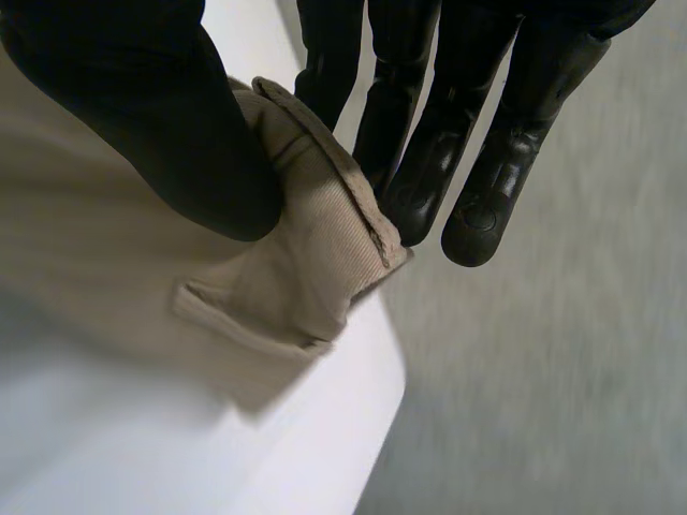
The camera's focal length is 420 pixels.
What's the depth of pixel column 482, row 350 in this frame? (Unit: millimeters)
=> 621
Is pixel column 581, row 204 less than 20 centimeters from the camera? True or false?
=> false
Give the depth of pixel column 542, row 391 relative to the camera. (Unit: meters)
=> 0.602
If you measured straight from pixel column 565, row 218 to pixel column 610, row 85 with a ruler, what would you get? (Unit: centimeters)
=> 16.3
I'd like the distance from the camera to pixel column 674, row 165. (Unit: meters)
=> 0.489
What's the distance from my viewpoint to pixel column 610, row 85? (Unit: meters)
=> 0.494
